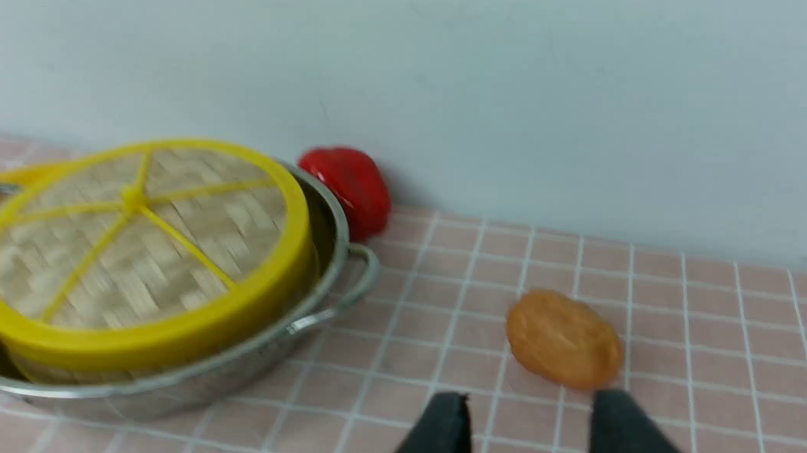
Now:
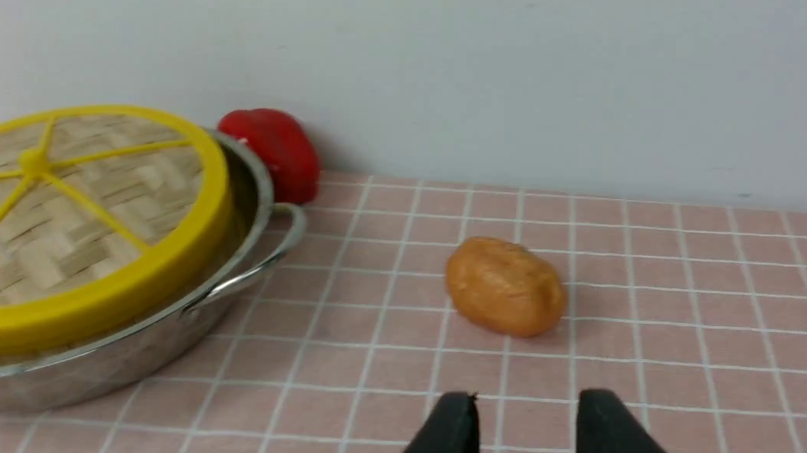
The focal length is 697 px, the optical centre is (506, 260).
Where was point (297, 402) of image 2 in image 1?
[360, 437]
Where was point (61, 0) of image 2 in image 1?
[166, 29]
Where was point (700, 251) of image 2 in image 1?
[758, 315]
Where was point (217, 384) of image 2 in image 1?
[287, 409]
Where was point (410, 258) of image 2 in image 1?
[471, 298]
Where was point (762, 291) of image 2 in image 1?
out of view
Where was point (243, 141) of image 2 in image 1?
[321, 177]
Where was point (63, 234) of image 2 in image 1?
[157, 267]
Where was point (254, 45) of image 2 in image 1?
[341, 84]
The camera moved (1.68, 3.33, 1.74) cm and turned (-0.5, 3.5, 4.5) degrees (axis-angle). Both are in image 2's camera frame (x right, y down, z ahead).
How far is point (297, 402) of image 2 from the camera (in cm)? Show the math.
Match in image 1: (360, 437)
Lens distortion: small
Corrected for the turn = (360, 437) rotated by (0.5, -3.5, -4.5) degrees = (330, 446)
Parallax in y = 446 - 402 = 44 px
Pixels from centre = 446 - 260 = 186 px
Depth = (focal length * move down - pixels from centre * move ahead) / parallax = (697 * 3.33 - 186 * 1.74) / 44 = (2321.01 - 323.64) / 44 = 1997.37 / 44 = 45.4 cm
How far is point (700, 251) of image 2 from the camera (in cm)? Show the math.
Match in image 1: (758, 315)
Lens distortion: small
Corrected for the turn = (758, 315) rotated by (0.5, -3.5, -4.5) degrees = (714, 290)
Parallax in y = 290 - 251 = 39 px
Pixels from centre = 290 - 260 = 30 px
Depth = (focal length * move down - pixels from centre * move ahead) / parallax = (697 * 3.33 - 30 * 1.74) / 39 = (2321.01 - 52.2) / 39 = 2268.81 / 39 = 58.2 cm
